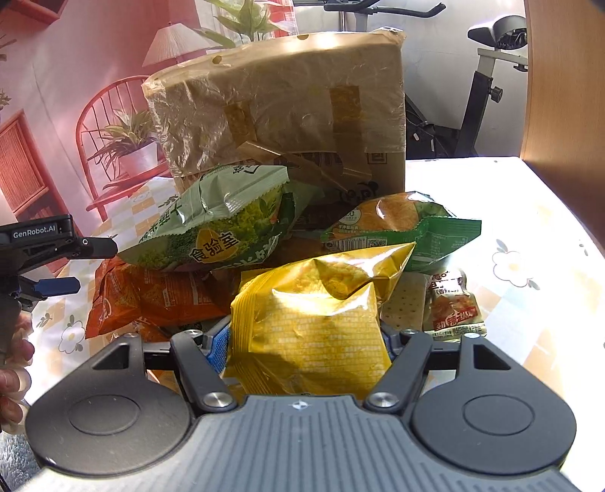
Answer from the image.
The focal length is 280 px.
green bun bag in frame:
True.
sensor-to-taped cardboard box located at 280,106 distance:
255 millimeters.
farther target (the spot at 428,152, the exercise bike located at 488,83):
The spot at 428,152.
